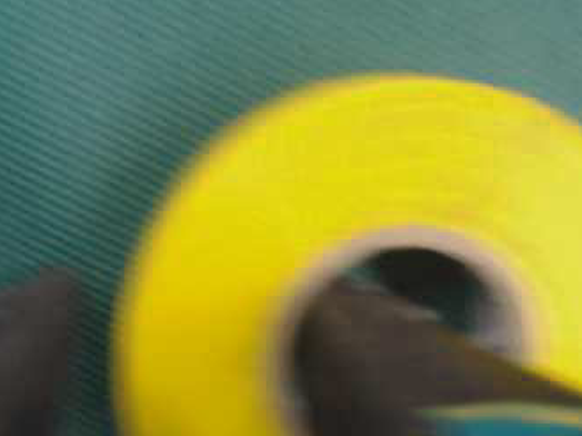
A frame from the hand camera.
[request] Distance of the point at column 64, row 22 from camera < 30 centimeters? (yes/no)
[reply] yes
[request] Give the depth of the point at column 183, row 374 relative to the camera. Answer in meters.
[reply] about 0.139 meters
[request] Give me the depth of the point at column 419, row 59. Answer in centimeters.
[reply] about 16.2 centimeters
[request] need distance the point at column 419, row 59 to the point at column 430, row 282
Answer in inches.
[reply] about 1.2 inches
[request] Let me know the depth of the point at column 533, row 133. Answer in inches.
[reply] about 5.4 inches
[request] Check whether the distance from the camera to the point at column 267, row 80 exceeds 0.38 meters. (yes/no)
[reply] no
